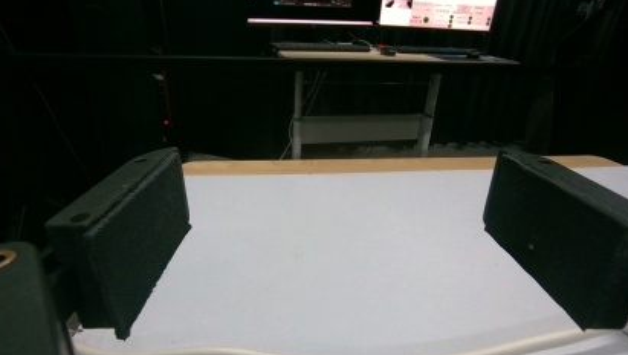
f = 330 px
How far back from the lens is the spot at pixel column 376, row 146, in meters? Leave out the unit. 2.466
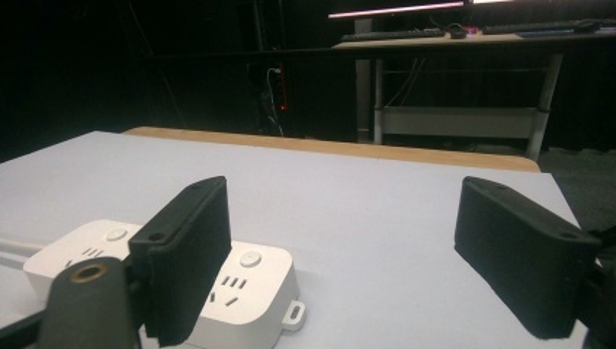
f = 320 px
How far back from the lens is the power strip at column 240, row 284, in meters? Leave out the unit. 0.205
